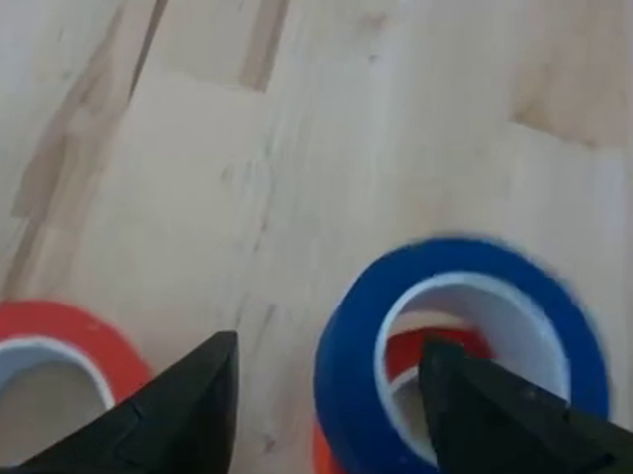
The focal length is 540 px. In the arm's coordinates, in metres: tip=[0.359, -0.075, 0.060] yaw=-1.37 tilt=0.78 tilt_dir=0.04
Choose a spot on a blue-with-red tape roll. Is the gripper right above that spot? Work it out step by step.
Blue-with-red tape roll: pixel (349, 376)
Spot straight below the gripper: (289, 402)
Gap right in the image: about 0.008 m
Gap up in the image: about 0.000 m
Image right, in the arm's axes = (cos(yaw), sin(yaw)) = (cos(-1.37), sin(-1.37)) = (0.199, -0.980)
Image up, in the arm's axes = (-sin(yaw), cos(yaw)) = (0.980, 0.199)
Move = gap right * image right + gap up * image up = 0.008 * (0.199, -0.980) + 0.000 * (0.980, 0.199) = (0.002, -0.008) m
Target = tip + move = (0.359, -0.075) + (0.002, -0.008) = (0.361, -0.083) m
Length of the move = sqrt(0.002^2 + (-0.008)^2) = 0.008 m
Lined up (within 0.02 m)? 0.008 < 0.02, so yes
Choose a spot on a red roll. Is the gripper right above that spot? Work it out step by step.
Red roll: pixel (17, 394)
Spot straight below the gripper: (289, 402)
Gap right in the image: about -0.076 m
Gap up in the image: about 0.000 m
Image right, in the arm's axes = (cos(yaw), sin(yaw)) = (cos(-1.37), sin(-1.37)) = (0.199, -0.980)
Image up, in the arm's axes = (-sin(yaw), cos(yaw)) = (0.980, 0.199)
Move = gap right * image right + gap up * image up = -0.076 * (0.199, -0.980) + 0.000 * (0.980, 0.199) = (-0.015, 0.074) m
Target = tip + move = (0.359, -0.075) + (-0.015, 0.074) = (0.344, -0.001) m
Length of the move = sqrt((-0.015)^2 + 0.074^2) = 0.076 m
Lined up (within 0.02 m)? 0.076 >= 0.02, so no
